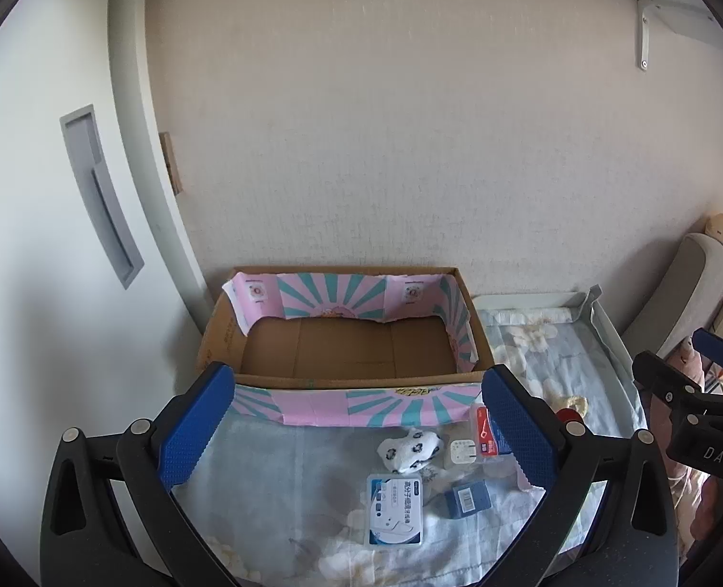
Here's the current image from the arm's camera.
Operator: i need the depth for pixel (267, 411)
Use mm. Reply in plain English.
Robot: It's 314 mm away.
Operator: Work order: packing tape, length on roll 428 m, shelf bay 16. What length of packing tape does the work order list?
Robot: 428 m
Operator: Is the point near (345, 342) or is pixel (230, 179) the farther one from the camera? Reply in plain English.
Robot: Looks like the point near (345, 342).
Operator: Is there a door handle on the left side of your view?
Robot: Yes, a recessed grey one.
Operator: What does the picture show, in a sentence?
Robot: A gripper with blue-padded fingers is held over a floral cloth with an open, empty box and a handful of small items on it.
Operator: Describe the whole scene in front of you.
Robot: An open cardboard box with a pink and teal striped lining sits against a pale wall, on a light blue floral cloth. Several small items, including a white spotted object, a blue and white package and a small blue box, lie in front of it between two dark gripper fingers with blue pads. A white door with a recessed grey handle is on the left.
